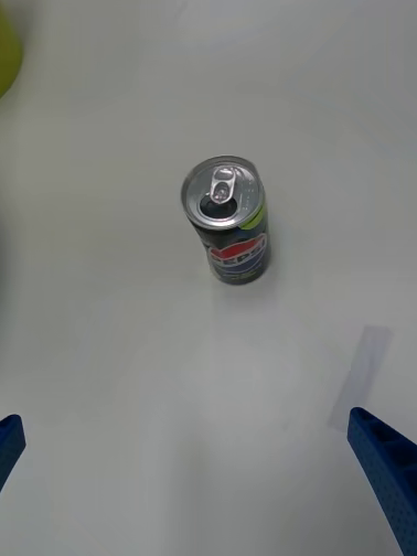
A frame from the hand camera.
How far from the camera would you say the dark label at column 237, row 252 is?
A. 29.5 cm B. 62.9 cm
A
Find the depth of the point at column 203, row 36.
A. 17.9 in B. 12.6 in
A
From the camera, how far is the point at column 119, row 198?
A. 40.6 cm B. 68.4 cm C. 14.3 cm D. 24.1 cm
A
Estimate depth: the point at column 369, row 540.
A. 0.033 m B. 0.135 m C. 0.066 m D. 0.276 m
D
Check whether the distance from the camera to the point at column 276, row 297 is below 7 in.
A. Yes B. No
B
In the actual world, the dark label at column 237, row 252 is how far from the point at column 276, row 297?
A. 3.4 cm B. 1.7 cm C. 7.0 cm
C
